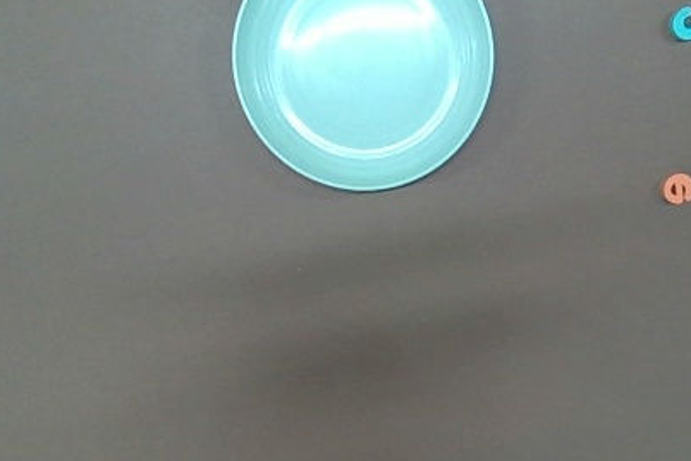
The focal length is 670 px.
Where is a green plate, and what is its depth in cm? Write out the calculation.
Pixel: (363, 55)
Opposite edges: (232, 56), (494, 56)
Size in the image = 494 - 232 = 262 px
Actual size ≈ 19.8 cm
Depth = focal length · actual size / size in the image = 670 · 19.8 / 262 = 50.6 cm
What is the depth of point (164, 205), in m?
0.545
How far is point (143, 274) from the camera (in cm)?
55.7
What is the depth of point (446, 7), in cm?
51.0
